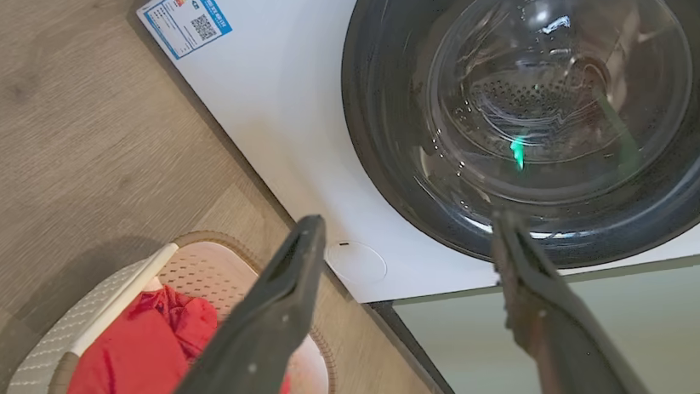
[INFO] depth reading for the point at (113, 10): 58cm
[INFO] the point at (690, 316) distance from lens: 61cm
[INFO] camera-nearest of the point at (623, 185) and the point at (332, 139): the point at (623, 185)
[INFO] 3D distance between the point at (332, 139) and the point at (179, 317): 28cm
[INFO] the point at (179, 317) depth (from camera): 50cm
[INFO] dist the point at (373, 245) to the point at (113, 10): 49cm
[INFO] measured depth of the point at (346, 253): 75cm
